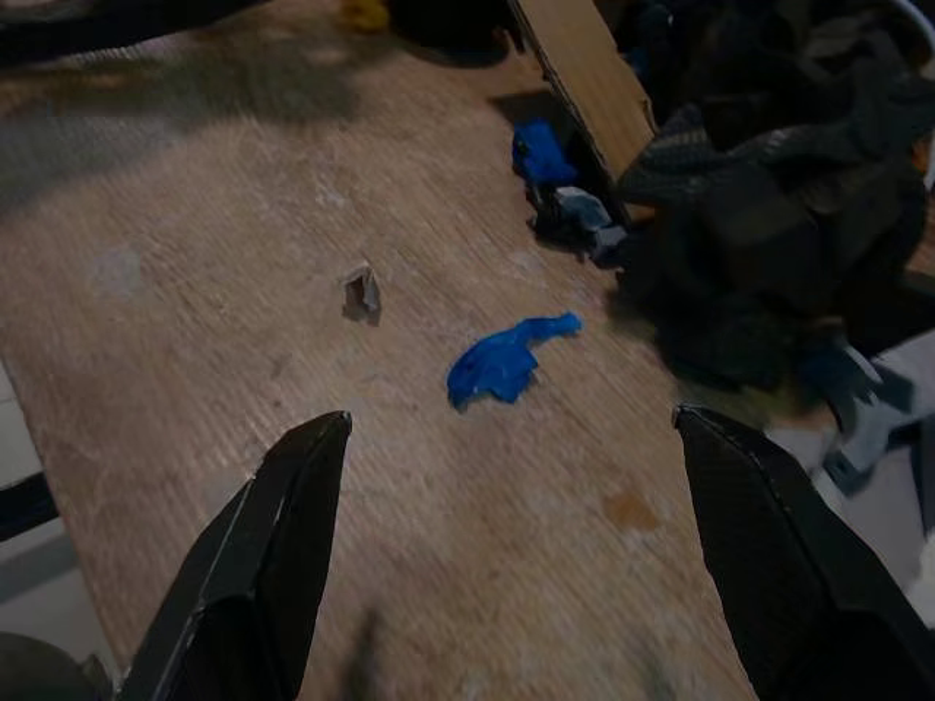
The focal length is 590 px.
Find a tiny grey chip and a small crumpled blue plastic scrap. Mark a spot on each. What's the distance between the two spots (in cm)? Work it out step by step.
Tiny grey chip: pixel (363, 294), depth ≈ 21.1 cm
Small crumpled blue plastic scrap: pixel (500, 362), depth ≈ 19.7 cm
Gap in the image plane ≈ 5.4 cm
Depth gap = 21.1 - 19.7 = 1.4 cm
Straight-line distance = sqrt(gap in the image plane^2 + depth gap^2) = sqrt(5.4^2 + 1.4^2) = 5.6 cm
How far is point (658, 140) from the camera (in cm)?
19.2
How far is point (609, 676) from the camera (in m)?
0.15
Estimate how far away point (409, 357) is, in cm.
20.1
